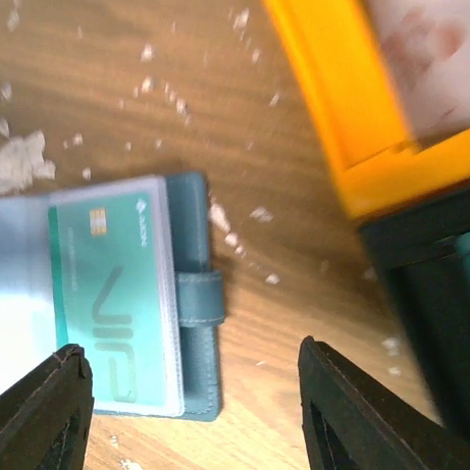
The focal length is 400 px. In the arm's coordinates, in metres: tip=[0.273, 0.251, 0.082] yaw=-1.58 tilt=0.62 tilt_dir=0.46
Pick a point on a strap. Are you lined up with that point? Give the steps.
Strap: at (199, 291)
Going straight down, the gripper lands at: (249, 323)
Gap right in the picture ≈ -0.017 m
Gap up in the picture ≈ 0.014 m
Picture right, in the arm's axes = (cos(yaw), sin(yaw)) = (cos(-1.58), sin(-1.58)) = (-0.009, -1.000)
Picture up, in the arm's axes = (-sin(yaw), cos(yaw)) = (1.000, -0.009)
Move = gap right * picture right + gap up * picture up = -0.017 * (-0.009, -1.000) + 0.014 * (1.000, -0.009) = (0.014, 0.017) m
New position = tip + move = (0.273, 0.251) + (0.014, 0.017) = (0.287, 0.268) m
Length of the move = sqrt(0.014^2 + 0.017^2) = 0.022 m
Lined up (within 0.02 m)? 0.022 >= 0.02, so no
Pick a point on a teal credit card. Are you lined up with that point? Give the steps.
Teal credit card: at (115, 309)
Going straight down, the gripper lands at: (249, 323)
Gap right in the picture ≈ -0.053 m
Gap up in the picture ≈ 0.007 m
Picture right, in the arm's axes = (cos(yaw), sin(yaw)) = (cos(-1.58), sin(-1.58)) = (-0.009, -1.000)
Picture up, in the arm's axes = (-sin(yaw), cos(yaw)) = (1.000, -0.009)
Move = gap right * picture right + gap up * picture up = -0.053 * (-0.009, -1.000) + 0.007 * (1.000, -0.009) = (0.007, 0.053) m
New position = tip + move = (0.273, 0.251) + (0.007, 0.053) = (0.280, 0.304) m
Length of the move = sqrt(0.007^2 + 0.053^2) = 0.053 m
Lined up (within 0.02 m)? 0.053 >= 0.02, so no
